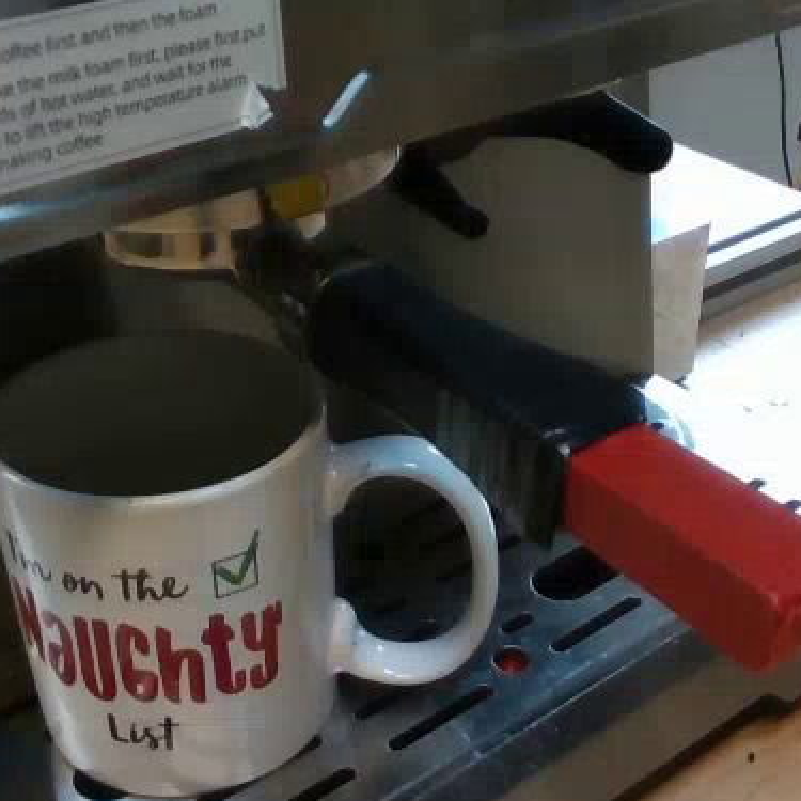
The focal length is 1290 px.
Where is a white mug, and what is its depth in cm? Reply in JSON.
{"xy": [225, 646], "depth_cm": 31.1}
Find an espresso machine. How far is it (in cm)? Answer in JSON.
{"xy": [11, 171], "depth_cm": 19.7}
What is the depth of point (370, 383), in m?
0.251
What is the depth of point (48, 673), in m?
0.324
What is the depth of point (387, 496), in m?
0.444
